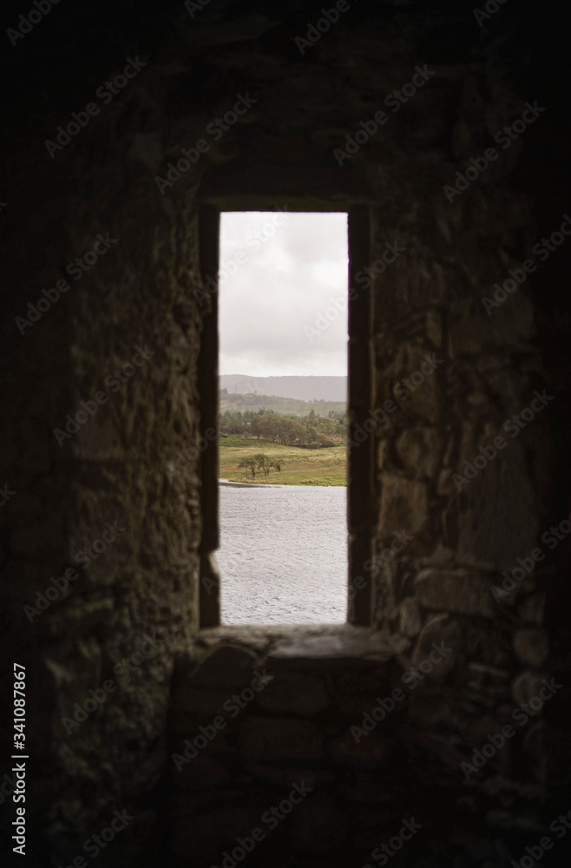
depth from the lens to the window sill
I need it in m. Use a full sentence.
In camera coordinates, the window sill has a depth of 1.68 meters.
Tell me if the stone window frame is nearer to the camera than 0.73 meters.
No.
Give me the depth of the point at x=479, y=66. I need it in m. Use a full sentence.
The image puts the point at x=479, y=66 at a depth of 1.41 meters.
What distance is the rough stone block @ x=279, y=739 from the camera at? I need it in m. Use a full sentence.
From the viewpoint of this photo, the rough stone block @ x=279, y=739 is 1.58 meters away.
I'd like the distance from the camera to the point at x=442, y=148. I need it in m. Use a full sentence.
Measured from the camera, the point at x=442, y=148 is 1.47 meters away.
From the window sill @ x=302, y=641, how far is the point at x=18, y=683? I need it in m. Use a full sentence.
The 3D distance between the window sill @ x=302, y=641 and the point at x=18, y=683 comes to 0.73 meters.
